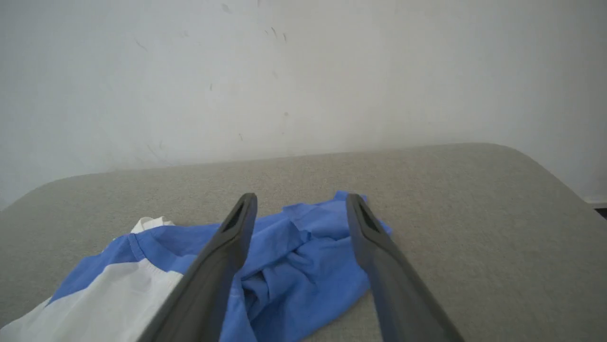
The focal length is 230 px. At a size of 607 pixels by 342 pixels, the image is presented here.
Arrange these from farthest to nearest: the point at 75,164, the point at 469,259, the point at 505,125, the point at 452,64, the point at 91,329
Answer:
1. the point at 75,164
2. the point at 505,125
3. the point at 452,64
4. the point at 469,259
5. the point at 91,329

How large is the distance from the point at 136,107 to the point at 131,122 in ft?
0.169

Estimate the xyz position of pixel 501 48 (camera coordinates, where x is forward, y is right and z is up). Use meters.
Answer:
(0.404, 0.357, 0.215)

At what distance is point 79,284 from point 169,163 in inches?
18.43

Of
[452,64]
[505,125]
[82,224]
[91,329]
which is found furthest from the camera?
[505,125]

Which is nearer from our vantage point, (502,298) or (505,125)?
(502,298)

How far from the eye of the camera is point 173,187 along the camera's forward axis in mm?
415

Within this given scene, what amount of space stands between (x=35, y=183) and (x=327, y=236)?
3.543 ft

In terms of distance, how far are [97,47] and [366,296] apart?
669mm

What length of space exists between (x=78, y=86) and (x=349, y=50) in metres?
0.624

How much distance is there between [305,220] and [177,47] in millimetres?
452

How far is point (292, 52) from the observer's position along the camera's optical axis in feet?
1.474

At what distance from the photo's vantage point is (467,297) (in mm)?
208

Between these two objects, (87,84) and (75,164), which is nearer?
(87,84)

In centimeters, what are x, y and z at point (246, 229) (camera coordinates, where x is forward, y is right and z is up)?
(9.1, -2.1, -2.3)

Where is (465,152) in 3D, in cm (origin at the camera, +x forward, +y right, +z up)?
(39.9, 28.3, 2.9)

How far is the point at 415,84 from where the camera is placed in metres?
0.460

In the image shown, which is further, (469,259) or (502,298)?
(469,259)

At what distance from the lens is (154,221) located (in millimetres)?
297

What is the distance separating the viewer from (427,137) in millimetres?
527

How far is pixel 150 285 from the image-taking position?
0.752 feet

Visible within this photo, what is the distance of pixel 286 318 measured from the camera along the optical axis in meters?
0.202

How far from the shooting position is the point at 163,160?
0.649 metres
